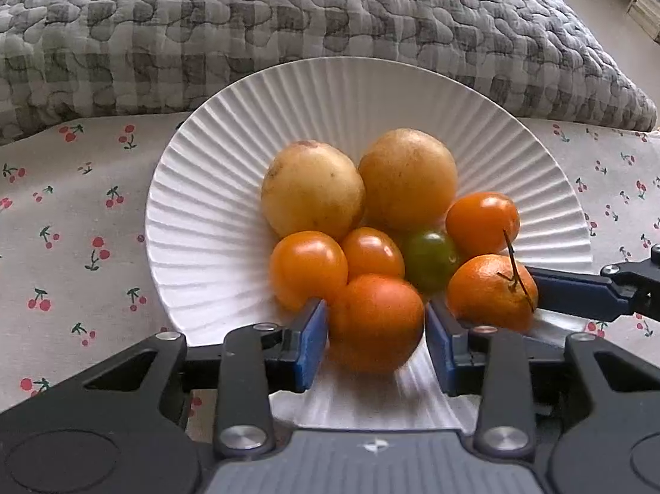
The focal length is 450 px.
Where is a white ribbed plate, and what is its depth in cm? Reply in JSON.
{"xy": [210, 241], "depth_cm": 18.4}
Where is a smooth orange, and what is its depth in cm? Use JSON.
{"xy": [376, 319], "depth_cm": 14.5}
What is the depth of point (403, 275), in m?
0.198
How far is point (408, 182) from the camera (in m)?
0.208
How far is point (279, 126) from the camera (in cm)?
23.3
